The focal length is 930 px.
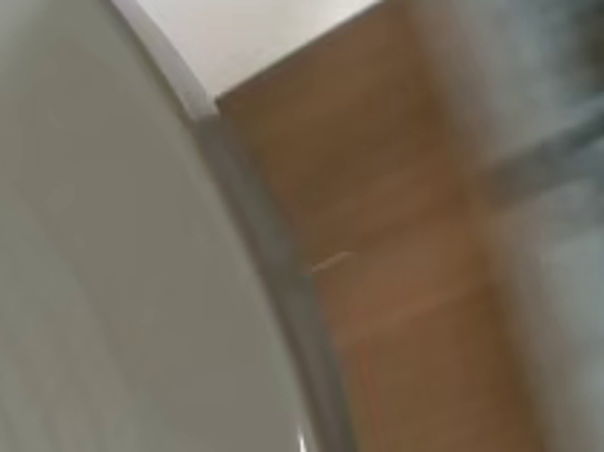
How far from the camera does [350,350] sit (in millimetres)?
387

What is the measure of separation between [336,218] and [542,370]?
11.5cm

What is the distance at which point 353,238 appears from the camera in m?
0.400

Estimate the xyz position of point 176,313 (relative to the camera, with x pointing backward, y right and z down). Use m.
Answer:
(-0.130, -0.017, 0.012)

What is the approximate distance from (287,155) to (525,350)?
14.8 cm

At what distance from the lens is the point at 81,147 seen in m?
0.134

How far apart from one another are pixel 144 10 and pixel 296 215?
110 mm

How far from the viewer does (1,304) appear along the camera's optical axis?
0.143 m

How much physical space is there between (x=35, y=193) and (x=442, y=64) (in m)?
0.287

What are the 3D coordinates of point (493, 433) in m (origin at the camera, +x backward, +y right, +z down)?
(-0.343, 0.072, 0.078)

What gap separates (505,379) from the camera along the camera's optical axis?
0.347 meters

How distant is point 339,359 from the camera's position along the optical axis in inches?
15.32

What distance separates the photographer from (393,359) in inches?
14.74

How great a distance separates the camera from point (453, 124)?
388mm

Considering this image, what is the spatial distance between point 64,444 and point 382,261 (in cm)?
26.0

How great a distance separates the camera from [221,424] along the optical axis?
12.8 centimetres

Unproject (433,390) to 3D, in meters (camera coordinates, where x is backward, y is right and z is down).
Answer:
(-0.361, 0.052, 0.064)
